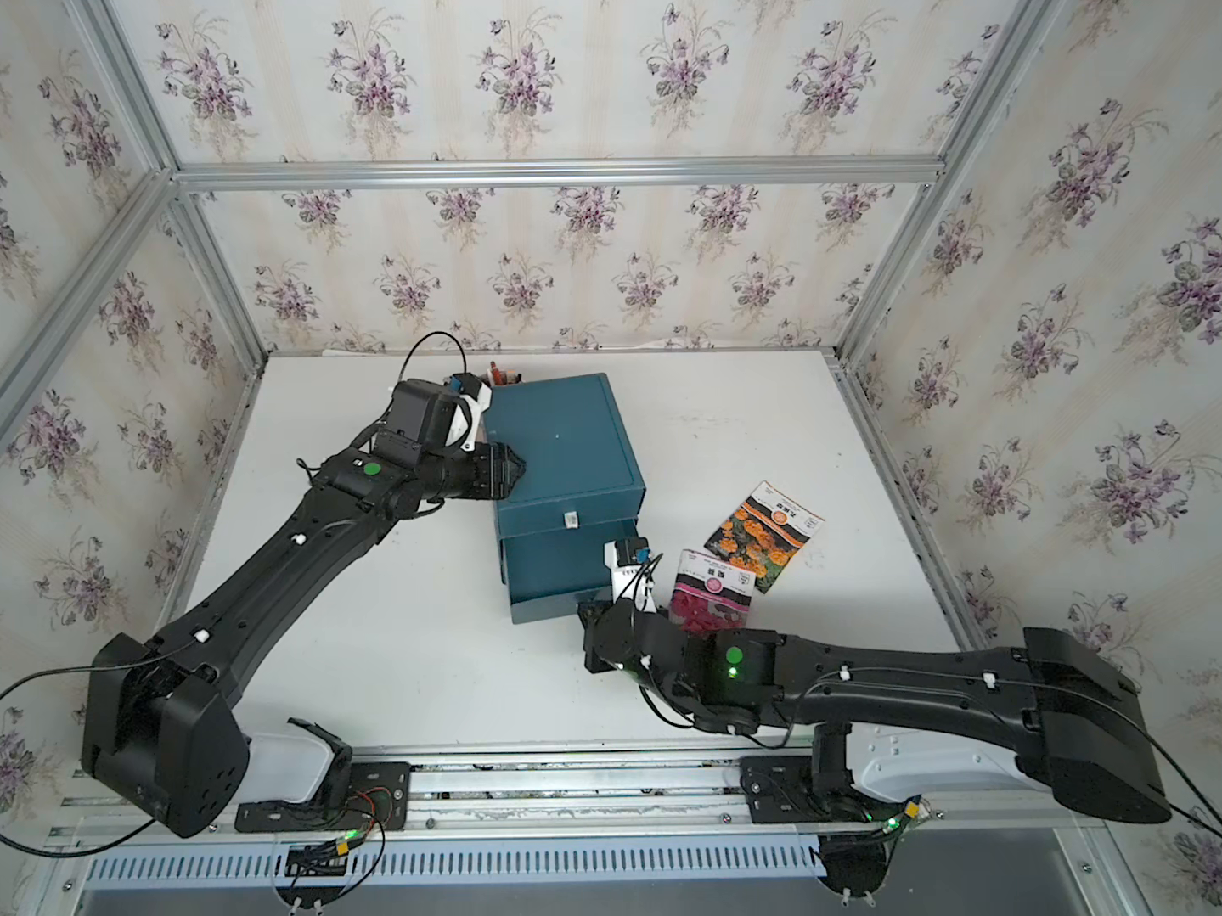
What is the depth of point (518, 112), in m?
0.923
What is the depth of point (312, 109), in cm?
90.8
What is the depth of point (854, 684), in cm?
49.7
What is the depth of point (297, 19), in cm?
82.4
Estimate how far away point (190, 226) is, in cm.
99.6
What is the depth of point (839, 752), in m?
0.652
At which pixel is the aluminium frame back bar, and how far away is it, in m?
(434, 169), 0.969 m
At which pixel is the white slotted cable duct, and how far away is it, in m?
(779, 853), 0.714 m
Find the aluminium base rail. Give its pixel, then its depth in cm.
(540, 789), 76.3 cm
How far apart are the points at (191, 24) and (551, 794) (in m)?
1.089
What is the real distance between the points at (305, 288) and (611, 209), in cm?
57.2
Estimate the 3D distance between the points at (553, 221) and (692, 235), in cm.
24.8
